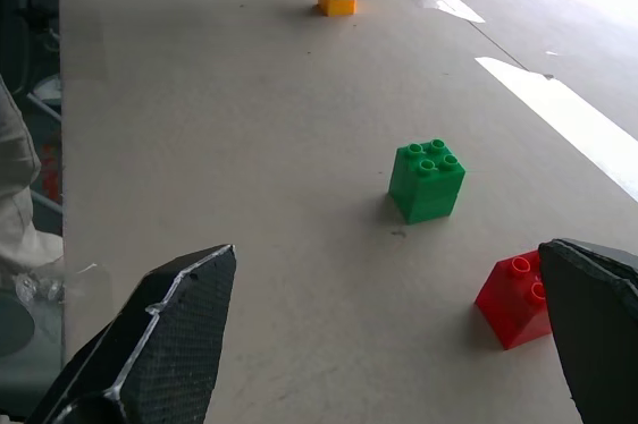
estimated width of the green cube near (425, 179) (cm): 5.0
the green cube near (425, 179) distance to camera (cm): 25.1
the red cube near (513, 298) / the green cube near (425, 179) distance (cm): 8.0
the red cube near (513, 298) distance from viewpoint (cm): 20.7
